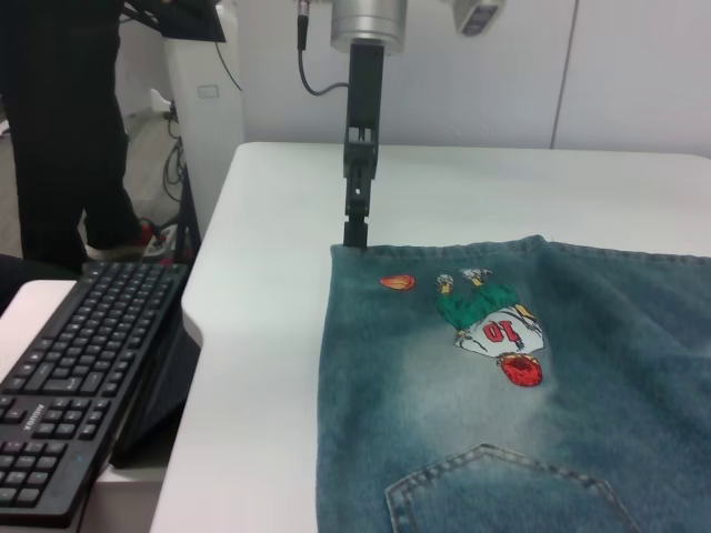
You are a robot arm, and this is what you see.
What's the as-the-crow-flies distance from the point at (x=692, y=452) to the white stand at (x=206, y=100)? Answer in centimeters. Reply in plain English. Straight-line distance, the point at (x=692, y=452) to the white stand at (x=206, y=100): 137.4 cm.
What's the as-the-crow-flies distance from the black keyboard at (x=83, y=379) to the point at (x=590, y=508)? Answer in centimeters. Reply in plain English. Straight-line distance, the black keyboard at (x=83, y=379) to the point at (x=590, y=508): 51.8 cm.
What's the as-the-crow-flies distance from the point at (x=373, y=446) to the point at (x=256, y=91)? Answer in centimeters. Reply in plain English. Straight-line distance, the point at (x=373, y=446) to the point at (x=256, y=91): 56.0 cm.
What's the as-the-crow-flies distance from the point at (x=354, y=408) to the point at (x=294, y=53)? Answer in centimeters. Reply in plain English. Straight-line distance, the point at (x=354, y=408) to the point at (x=294, y=53): 52.2 cm.
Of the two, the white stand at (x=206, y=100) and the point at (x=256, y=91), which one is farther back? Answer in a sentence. In terms of distance to the camera, between the white stand at (x=206, y=100) and the point at (x=256, y=91) the larger belongs to the white stand at (x=206, y=100).
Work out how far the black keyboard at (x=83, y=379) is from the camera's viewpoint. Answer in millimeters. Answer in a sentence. Relative to the camera, the black keyboard at (x=83, y=379) sits at a depth of 687 mm.
